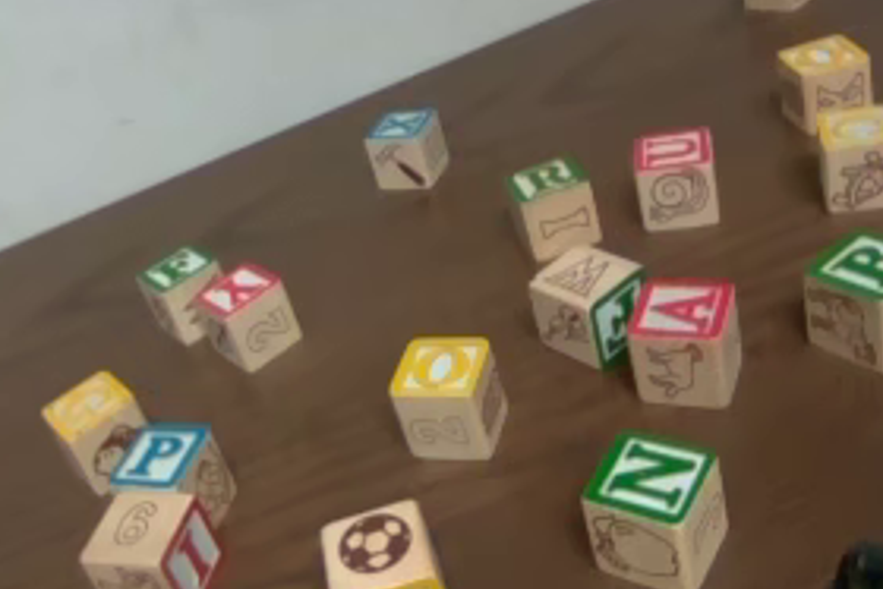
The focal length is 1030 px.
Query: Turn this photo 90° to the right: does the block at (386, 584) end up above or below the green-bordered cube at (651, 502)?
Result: Above
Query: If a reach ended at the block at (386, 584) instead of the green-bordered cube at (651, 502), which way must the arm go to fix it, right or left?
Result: Right
